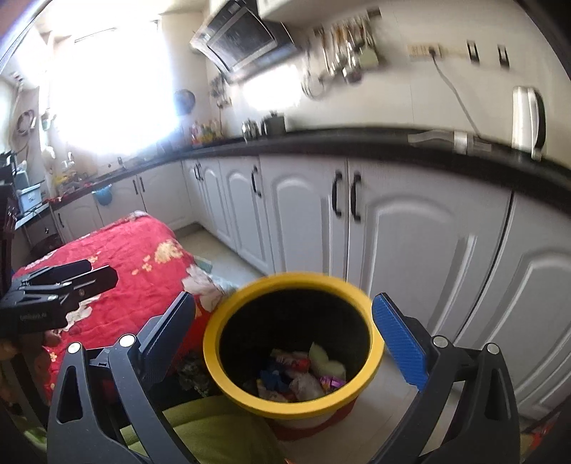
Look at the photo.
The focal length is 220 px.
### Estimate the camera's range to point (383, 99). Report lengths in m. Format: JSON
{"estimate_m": 0.806}

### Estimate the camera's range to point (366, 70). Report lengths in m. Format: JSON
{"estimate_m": 0.787}

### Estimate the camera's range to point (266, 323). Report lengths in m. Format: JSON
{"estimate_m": 0.419}

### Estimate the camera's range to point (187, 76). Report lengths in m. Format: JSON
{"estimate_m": 1.814}

